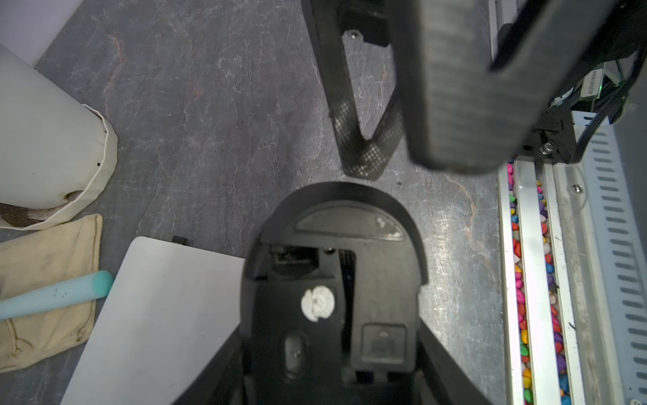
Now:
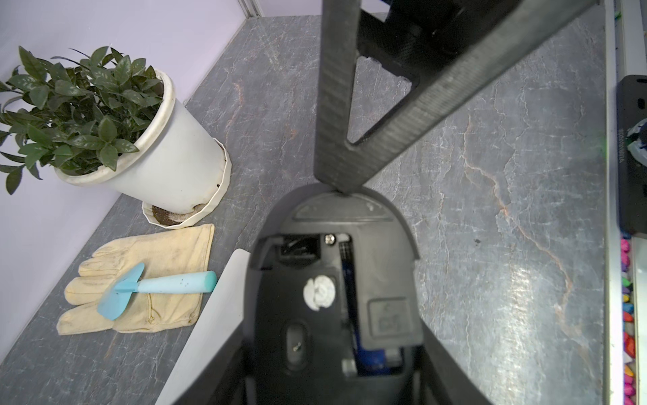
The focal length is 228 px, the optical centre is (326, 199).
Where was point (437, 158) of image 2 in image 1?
[357, 108]
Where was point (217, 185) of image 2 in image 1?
[98, 164]
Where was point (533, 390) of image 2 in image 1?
[452, 304]
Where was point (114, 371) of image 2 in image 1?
out of view
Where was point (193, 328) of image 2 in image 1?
[88, 347]
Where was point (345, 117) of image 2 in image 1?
moved
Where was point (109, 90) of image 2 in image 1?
out of view
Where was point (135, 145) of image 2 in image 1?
out of view
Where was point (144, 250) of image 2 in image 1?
out of view
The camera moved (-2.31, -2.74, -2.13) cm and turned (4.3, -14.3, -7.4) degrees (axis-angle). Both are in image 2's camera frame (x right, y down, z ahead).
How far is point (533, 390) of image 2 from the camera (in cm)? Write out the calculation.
Same point in image 1: (452, 304)
Lens distortion: small, but non-square pixels can throw off triangulation
Depth ≈ 19.7 cm
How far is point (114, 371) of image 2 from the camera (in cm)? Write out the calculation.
Same point in image 1: out of view, so can't triangulate
Depth ≈ 30.1 cm
